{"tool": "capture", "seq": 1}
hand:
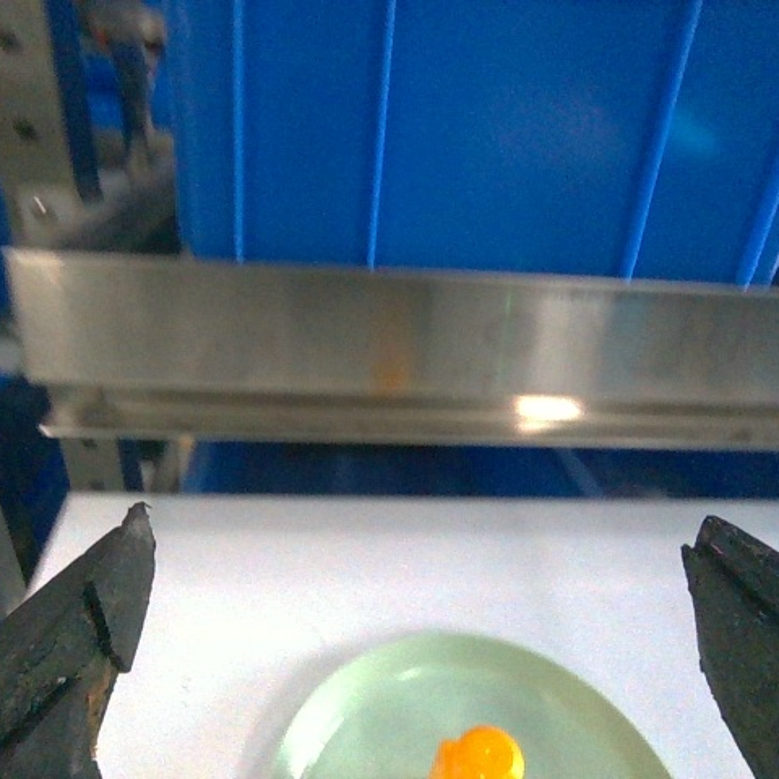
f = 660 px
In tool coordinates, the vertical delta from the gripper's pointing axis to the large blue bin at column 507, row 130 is 25 mm up.
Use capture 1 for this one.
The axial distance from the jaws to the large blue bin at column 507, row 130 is 261 mm.
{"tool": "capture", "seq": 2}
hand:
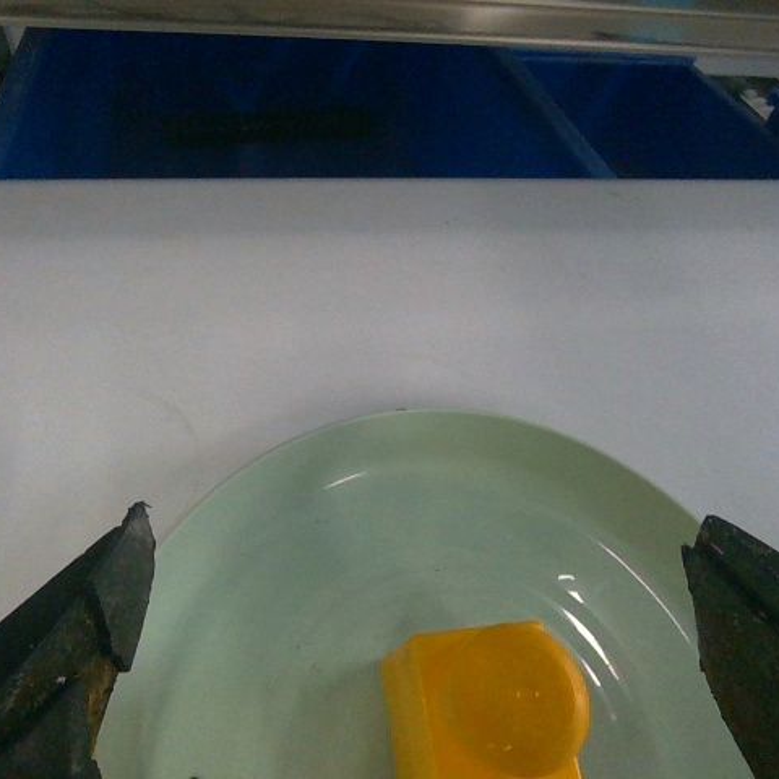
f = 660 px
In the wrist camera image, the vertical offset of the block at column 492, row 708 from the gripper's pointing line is 32 mm down.
